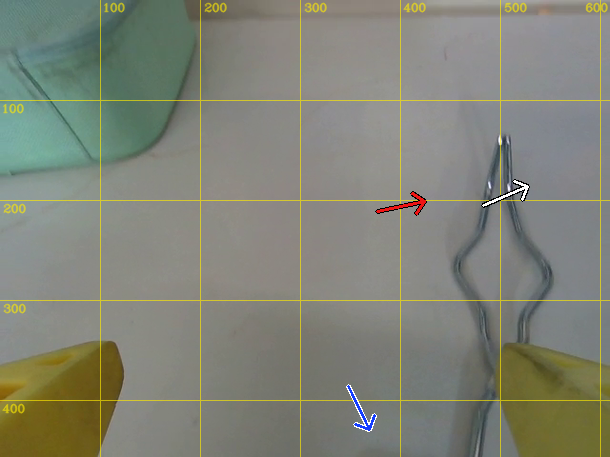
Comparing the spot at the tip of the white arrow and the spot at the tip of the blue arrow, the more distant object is the spot at the tip of the white arrow.
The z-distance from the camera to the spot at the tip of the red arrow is 22 centimetres.
